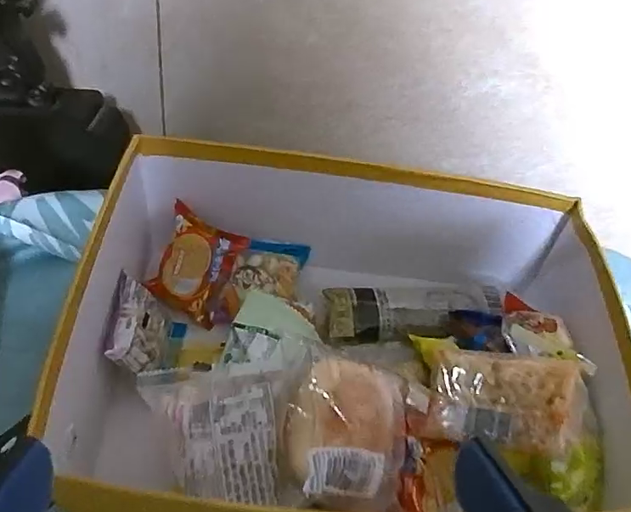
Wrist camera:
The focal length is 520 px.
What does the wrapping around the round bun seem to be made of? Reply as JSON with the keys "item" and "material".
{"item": "bun wrapping", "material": "clear plastic"}
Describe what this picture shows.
An open box with a yellow rim and pale inner walls holds an assortment of packaged snacks, with a pale floor behind it.
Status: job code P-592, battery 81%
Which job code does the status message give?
P-592
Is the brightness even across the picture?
No, the top right corner is washed out with bright light while the rest is dimmer.
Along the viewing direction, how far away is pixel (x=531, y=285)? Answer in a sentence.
From where the picture was taken, pixel (x=531, y=285) is about 0.411 metres away.
